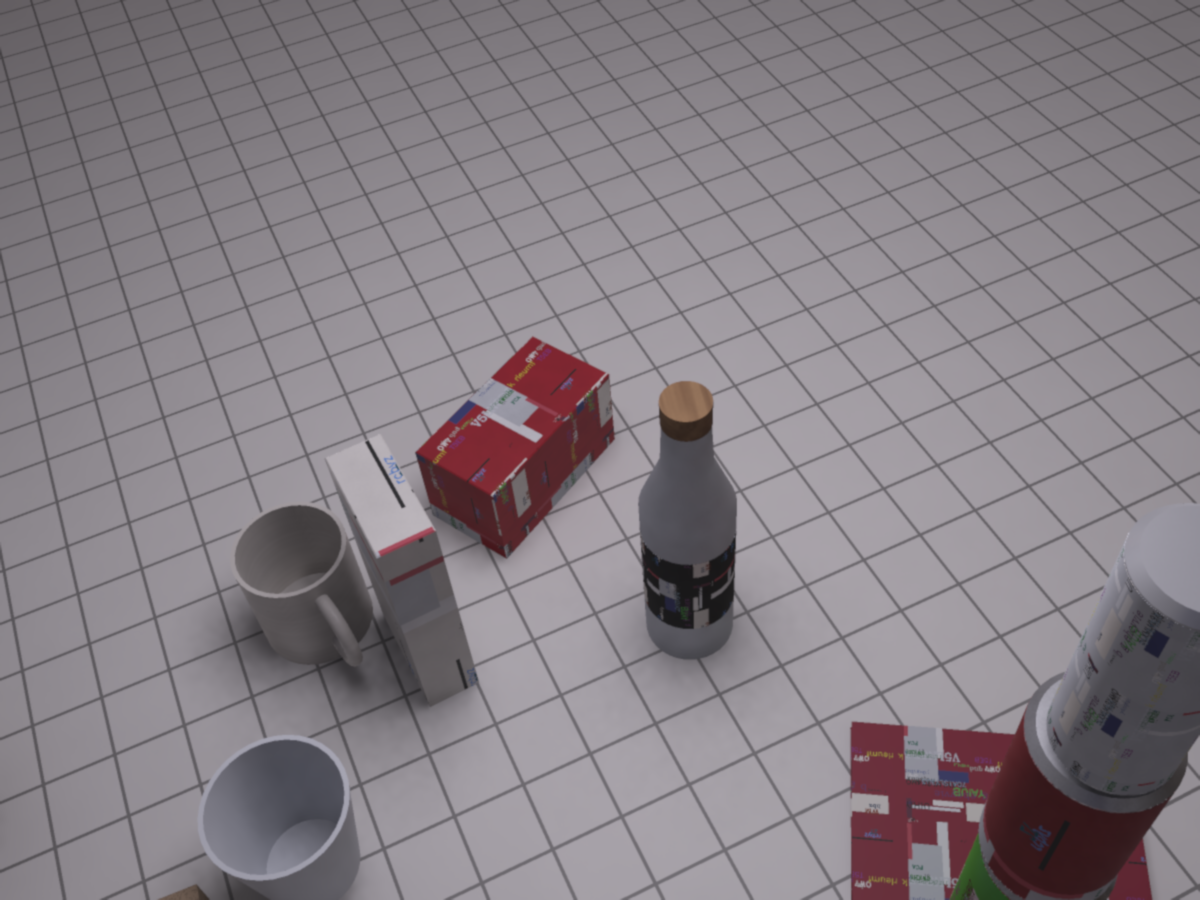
- Which sits further from the lens, the can located at [1137, 663] or the box located at [404, 567]? Tell me briefly.
- Farther: the box
- Which sits further from the lens, the mug located at [293, 564] or the bottle located at [688, 531]? Tell me briefly.
- Farther: the mug
- Which sits further from the lens, the surface at [834, 316] or the surface at [872, 885]? Tell me briefly.
- Farther: the surface at [834, 316]
